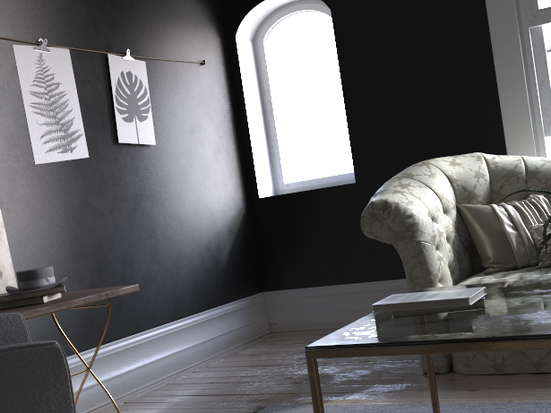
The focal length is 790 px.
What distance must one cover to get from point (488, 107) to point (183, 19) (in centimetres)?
228

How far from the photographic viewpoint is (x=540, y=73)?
5.35 m

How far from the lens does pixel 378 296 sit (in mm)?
5969

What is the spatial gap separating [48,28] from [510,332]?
344 cm

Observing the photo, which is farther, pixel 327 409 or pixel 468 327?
pixel 327 409

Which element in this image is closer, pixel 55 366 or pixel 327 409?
pixel 55 366

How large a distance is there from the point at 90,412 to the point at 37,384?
3.29 meters

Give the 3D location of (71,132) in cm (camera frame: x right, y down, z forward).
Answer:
(-119, -43, 460)

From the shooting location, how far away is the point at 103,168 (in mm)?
4822

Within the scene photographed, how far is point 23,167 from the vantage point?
13.8 feet

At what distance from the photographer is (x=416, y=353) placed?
2.08 metres

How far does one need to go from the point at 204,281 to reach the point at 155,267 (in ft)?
1.97

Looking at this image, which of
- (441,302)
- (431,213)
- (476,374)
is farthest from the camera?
(431,213)

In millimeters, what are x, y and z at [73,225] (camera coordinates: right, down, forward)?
(-1162, 108, 4503)

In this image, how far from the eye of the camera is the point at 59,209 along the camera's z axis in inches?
174

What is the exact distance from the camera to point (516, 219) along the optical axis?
4481 mm

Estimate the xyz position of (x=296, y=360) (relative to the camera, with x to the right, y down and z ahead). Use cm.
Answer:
(13, 98, 503)

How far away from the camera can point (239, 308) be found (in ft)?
19.7

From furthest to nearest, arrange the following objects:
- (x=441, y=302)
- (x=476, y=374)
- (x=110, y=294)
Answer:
(x=476, y=374) → (x=110, y=294) → (x=441, y=302)

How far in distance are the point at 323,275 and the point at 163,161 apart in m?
1.61

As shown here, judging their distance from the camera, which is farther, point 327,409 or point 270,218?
point 270,218

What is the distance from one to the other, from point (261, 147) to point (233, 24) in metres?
1.00

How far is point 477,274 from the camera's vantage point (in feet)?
14.6
